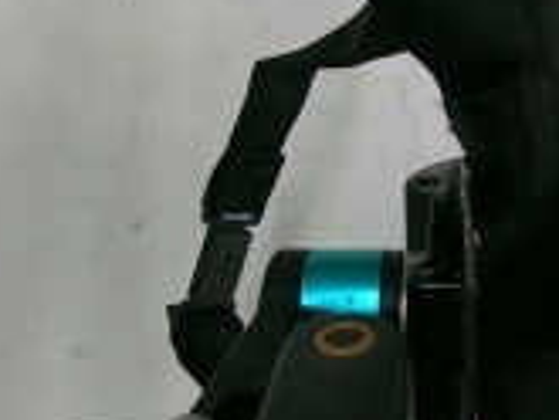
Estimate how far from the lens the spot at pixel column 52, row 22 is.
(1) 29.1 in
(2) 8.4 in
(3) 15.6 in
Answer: 2
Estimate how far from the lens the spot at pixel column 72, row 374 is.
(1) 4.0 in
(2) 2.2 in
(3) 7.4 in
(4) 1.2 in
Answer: 3
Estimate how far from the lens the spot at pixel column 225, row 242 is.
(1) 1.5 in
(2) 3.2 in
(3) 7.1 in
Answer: 3
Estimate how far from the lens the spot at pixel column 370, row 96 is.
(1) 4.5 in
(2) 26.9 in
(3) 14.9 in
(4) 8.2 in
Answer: 4
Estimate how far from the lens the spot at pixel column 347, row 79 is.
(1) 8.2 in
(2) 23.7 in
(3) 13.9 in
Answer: 1
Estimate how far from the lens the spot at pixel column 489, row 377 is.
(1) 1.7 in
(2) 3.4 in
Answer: 2
